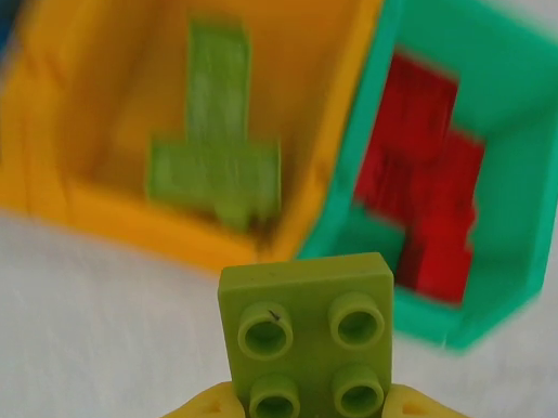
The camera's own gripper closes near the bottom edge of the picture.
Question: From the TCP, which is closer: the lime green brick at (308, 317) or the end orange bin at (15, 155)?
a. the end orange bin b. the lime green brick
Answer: b

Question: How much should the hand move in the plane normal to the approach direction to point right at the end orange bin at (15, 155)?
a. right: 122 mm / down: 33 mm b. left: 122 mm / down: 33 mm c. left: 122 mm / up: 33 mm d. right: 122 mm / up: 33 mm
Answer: c

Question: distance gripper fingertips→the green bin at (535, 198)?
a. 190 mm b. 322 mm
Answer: a

